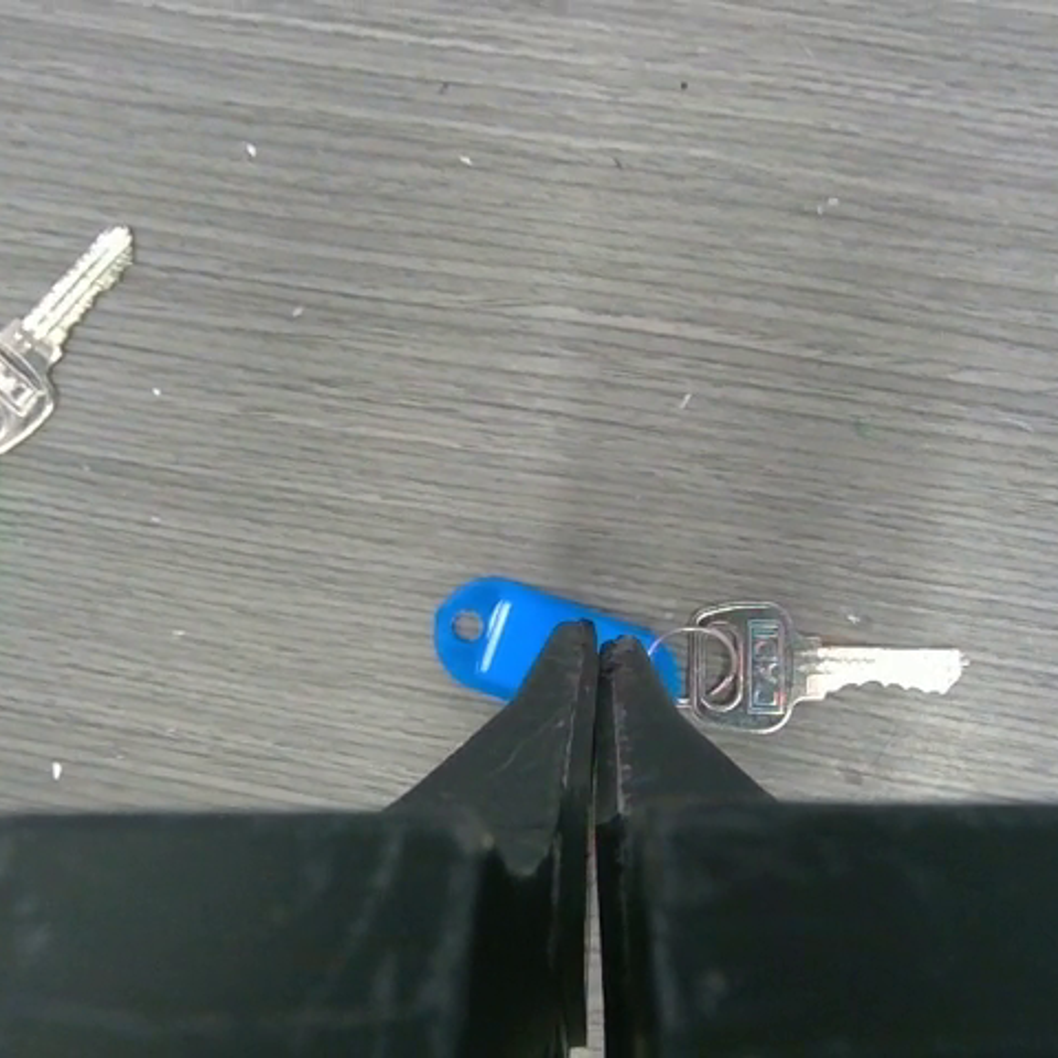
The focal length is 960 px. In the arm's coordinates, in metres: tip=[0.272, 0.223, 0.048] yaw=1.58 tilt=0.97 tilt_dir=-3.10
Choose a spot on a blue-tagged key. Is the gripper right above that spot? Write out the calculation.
Blue-tagged key: pixel (494, 622)
Spot straight below the gripper: (611, 652)
Gap right in the image ≈ -0.023 m
Gap up in the image ≈ 0.005 m
Image right, in the arm's axes = (cos(yaw), sin(yaw)) = (cos(1.58), sin(1.58)) = (-0.009, 1.000)
Image up, in the arm's axes = (-sin(yaw), cos(yaw)) = (-1.000, -0.009)
Move = gap right · image right + gap up · image up = -0.023 · (-0.009, 1.000) + 0.005 · (-1.000, -0.009) = (-0.005, -0.023) m
Target = tip + move = (0.272, 0.223) + (-0.005, -0.023) = (0.267, 0.200) m
Length of the move = √((-0.005)² + (-0.023)²) = 0.024 m
Lined up (within 0.02 m)? 0.024 ≥ 0.02, so no
